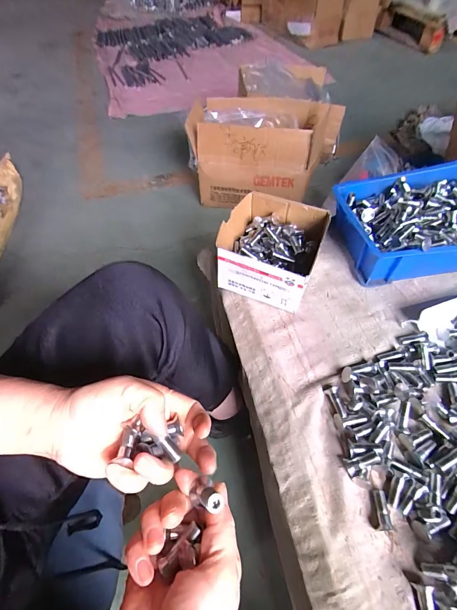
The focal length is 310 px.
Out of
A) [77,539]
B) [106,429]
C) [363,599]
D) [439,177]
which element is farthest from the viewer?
[439,177]

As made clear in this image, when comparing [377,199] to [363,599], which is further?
[377,199]

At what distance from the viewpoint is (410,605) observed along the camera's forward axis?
273 mm

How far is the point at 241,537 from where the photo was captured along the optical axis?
1.874ft

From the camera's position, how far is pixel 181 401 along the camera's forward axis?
27.0 cm

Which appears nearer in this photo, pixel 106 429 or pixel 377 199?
pixel 106 429

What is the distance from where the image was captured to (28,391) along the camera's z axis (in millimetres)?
240

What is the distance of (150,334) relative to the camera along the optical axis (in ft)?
1.105

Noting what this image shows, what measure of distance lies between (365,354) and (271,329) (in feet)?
0.424

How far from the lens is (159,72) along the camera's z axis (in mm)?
1981

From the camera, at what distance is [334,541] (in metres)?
0.298

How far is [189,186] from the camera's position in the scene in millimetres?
1183

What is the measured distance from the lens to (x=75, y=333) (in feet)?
1.015

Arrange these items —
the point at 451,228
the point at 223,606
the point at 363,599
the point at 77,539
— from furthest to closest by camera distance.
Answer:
the point at 451,228, the point at 77,539, the point at 363,599, the point at 223,606

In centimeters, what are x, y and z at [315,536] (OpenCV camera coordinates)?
(8.6, 23.0, 30.8)

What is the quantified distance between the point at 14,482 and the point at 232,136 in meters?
0.985

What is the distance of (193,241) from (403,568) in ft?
2.795

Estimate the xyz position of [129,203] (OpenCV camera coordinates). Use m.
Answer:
(-0.379, -0.390, 1.195)

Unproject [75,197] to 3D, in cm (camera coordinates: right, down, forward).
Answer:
(-58.0, -40.7, 118.2)

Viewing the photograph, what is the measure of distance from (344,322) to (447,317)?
14.6 centimetres

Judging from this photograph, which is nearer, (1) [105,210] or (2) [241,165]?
(2) [241,165]

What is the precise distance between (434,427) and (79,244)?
3.572 ft

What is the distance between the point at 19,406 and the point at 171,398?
113mm
